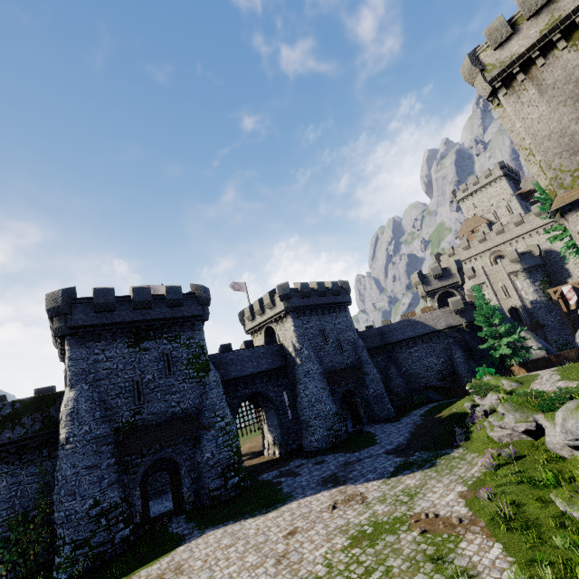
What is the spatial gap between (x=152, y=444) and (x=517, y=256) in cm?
5584

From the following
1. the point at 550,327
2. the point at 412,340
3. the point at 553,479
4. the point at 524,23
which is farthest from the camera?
the point at 550,327

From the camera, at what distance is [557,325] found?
146 ft

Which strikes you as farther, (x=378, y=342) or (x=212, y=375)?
(x=378, y=342)

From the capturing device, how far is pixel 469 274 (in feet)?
172

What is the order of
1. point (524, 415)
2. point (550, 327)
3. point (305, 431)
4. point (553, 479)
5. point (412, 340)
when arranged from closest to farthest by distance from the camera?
point (553, 479)
point (524, 415)
point (305, 431)
point (412, 340)
point (550, 327)

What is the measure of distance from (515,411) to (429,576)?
1031cm

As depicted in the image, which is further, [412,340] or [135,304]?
[412,340]

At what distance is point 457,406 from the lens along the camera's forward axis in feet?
91.2

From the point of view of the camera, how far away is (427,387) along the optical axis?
3781cm

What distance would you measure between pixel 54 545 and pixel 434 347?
40.8m

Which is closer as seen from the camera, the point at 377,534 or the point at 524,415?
the point at 377,534

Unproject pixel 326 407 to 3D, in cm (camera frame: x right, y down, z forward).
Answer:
(368, 1187, 2911)

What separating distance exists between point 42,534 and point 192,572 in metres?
13.1

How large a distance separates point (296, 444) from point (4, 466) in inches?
906

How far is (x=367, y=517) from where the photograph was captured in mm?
13234

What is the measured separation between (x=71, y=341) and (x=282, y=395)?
20.1 meters

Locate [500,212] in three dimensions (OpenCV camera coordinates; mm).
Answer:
(45811, -16774, 62781)

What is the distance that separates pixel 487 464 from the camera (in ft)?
46.6

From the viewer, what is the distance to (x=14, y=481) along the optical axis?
1858 cm

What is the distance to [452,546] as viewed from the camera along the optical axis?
10055mm

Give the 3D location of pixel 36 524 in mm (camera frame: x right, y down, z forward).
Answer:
(-16036, 14888, 18359)

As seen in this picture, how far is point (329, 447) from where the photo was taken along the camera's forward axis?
27.6 m
